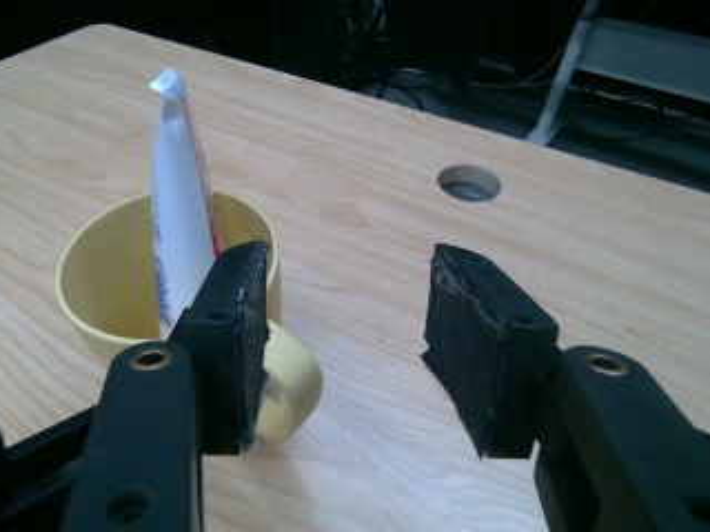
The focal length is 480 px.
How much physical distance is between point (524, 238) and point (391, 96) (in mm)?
1554

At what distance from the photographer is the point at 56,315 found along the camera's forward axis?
0.921ft

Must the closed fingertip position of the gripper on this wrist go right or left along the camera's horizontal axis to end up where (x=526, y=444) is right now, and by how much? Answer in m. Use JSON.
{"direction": "right", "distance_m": 0.030}

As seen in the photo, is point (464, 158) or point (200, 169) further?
point (464, 158)

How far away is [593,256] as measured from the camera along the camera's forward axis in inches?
13.34

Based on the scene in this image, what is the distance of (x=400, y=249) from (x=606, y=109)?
178.5 cm

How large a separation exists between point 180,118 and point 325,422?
0.164m

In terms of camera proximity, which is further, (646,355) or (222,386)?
(646,355)

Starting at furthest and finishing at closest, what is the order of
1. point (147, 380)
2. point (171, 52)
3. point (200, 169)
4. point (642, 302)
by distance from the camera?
1. point (171, 52)
2. point (642, 302)
3. point (200, 169)
4. point (147, 380)

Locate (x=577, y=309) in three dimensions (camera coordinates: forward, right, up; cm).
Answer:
(30.5, 13.4, -2.6)

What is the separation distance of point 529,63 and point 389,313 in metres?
1.813

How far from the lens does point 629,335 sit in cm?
29.4

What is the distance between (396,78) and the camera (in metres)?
1.880

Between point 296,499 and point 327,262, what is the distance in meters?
0.151

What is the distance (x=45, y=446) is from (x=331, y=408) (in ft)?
0.653

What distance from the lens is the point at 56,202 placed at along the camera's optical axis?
35.4 cm

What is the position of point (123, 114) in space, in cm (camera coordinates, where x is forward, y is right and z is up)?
(44.9, -22.6, 14.8)

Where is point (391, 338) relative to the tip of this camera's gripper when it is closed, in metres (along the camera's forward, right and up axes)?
(0.171, 0.022, -0.035)

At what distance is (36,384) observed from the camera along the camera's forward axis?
0.814 ft

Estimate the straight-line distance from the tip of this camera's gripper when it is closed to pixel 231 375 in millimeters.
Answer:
44

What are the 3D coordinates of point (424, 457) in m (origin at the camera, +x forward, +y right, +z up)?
(0.236, 0.033, -0.093)

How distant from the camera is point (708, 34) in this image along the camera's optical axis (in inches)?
50.55

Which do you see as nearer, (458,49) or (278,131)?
(278,131)

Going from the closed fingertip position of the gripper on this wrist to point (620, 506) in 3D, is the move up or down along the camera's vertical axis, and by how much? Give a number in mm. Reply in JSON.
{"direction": "down", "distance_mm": 19}

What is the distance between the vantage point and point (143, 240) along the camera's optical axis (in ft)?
0.709

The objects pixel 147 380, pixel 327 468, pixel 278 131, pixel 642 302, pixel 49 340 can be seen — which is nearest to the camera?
pixel 147 380

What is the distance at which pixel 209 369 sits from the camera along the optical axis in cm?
7.3
